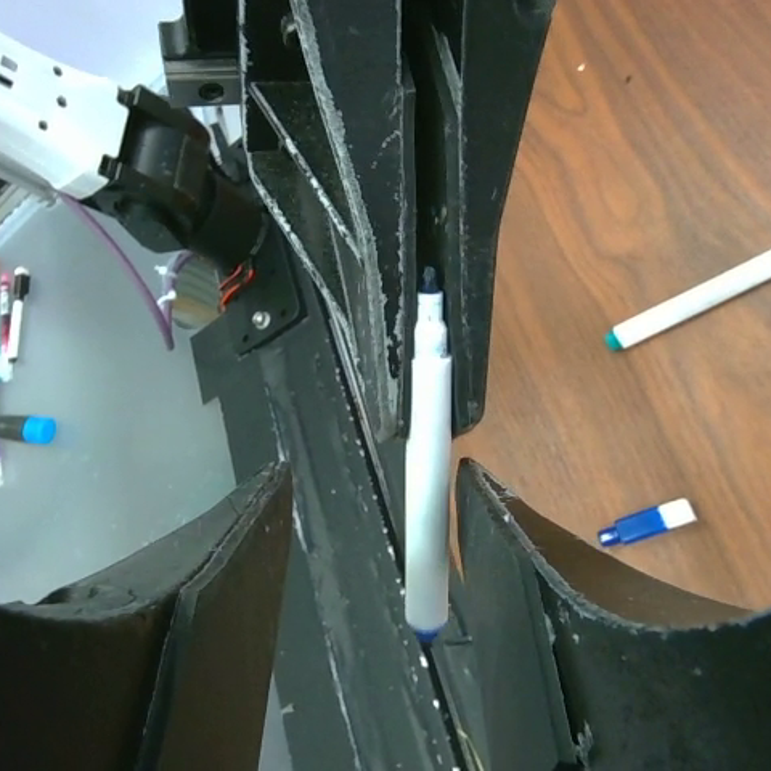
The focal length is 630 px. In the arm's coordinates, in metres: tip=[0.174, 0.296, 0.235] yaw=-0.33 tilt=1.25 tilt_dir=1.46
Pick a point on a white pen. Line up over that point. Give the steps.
White pen: pixel (426, 473)
Spot straight below the gripper: (604, 538)
Error right in the picture: about 0.021 m (measured parallel to the ground, though from here the point appears left of the landing spot)
Error up in the picture: about -0.005 m (measured parallel to the ground, though from here the point appears above the landing spot)
Picture right, in the arm's axes = (cos(yaw), sin(yaw)) = (cos(-0.33), sin(-0.33)) = (0.946, -0.324)
Picture up, in the arm's axes = (-sin(yaw), cos(yaw)) = (0.324, 0.946)
Move = error right * picture right + error up * picture up = 0.021 * (0.946, -0.324) + (-0.005) * (0.324, 0.946) = (0.018, -0.012) m
New position = tip + move = (0.174, 0.296) + (0.018, -0.012) = (0.192, 0.284) m
Distance to move = sqrt(0.018^2 + (-0.012)^2) = 0.022 m
Lined up before moving (within 0.02 m)? 0.022 >= 0.02, so no
